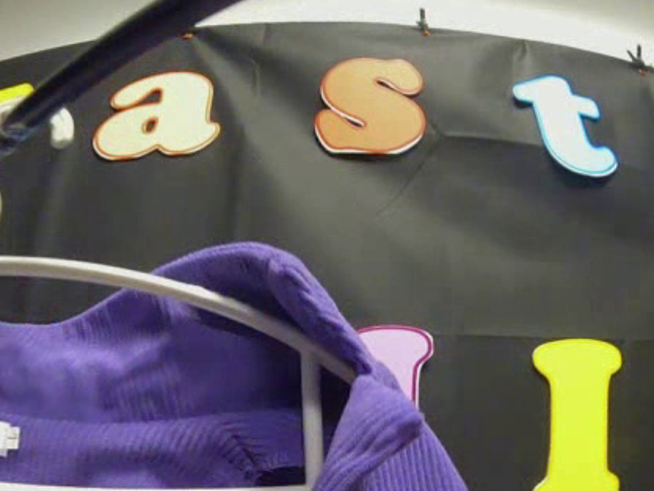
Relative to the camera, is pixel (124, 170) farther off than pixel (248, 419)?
Yes
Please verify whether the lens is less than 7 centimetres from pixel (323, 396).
No
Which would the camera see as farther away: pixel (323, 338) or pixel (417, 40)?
Pixel (417, 40)
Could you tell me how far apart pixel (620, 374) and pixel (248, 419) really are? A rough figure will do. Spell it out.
Seventy centimetres
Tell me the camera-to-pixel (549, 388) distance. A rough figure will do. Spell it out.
Sixty-five centimetres
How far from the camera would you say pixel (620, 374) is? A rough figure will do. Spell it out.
Sixty-seven centimetres
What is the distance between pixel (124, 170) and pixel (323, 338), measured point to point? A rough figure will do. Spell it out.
Seventy-four centimetres
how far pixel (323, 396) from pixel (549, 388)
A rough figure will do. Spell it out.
Sixty centimetres
